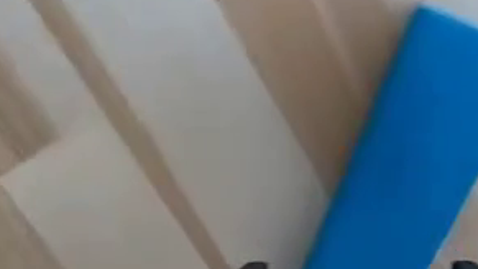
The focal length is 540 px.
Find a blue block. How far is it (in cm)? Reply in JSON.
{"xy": [413, 179], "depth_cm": 12.7}
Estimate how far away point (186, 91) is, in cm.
14.0
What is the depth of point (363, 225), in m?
0.132
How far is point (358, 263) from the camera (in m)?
0.135
